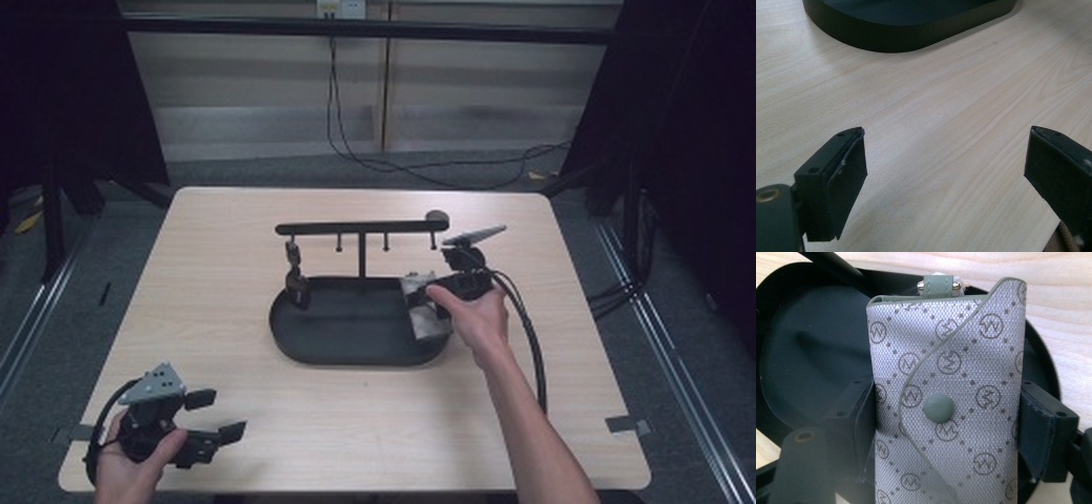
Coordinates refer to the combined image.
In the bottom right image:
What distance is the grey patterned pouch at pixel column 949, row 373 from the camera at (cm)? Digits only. 7.8
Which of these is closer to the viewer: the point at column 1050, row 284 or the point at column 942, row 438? point at column 942, row 438
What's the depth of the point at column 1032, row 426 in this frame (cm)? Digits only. 7.6
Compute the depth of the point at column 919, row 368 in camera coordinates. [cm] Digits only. 7.9
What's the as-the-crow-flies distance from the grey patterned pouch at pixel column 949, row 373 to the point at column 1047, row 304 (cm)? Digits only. 10.5
